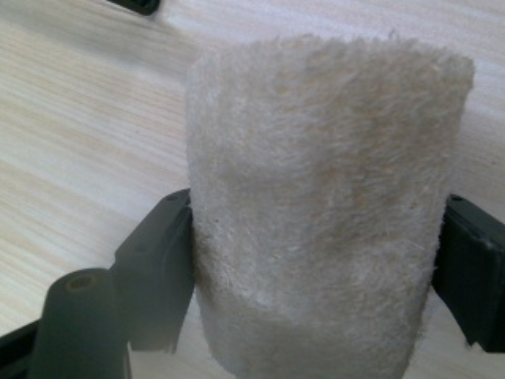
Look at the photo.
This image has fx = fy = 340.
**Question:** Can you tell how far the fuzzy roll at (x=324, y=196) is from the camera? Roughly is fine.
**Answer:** 0.06 m.

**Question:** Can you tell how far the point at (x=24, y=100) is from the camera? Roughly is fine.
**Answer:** 0.16 m.

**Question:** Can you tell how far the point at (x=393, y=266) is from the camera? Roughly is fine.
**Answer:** 0.07 m.

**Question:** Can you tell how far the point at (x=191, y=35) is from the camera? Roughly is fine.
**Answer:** 0.13 m.

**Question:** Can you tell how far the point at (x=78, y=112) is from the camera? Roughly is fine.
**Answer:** 0.15 m.

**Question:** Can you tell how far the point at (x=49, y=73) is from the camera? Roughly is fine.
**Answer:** 0.15 m.

